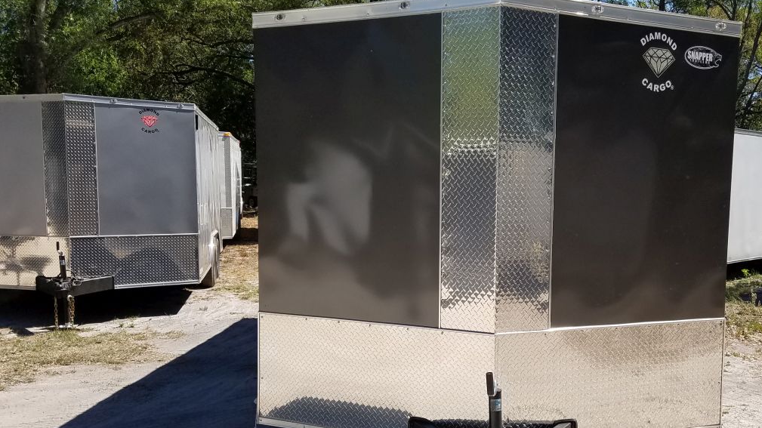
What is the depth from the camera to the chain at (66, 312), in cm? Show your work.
Edges: (68, 294), (69, 328)
Real size across the line of sight ≈ 35.6 cm
Size in pixels = √((69 - 68)² + (328 - 294)²) = 34 px
Focal length ≈ 790 px
Depth = focal length · real size / size in pixels = 790 · 35.6 / 34 = 827.2 cm
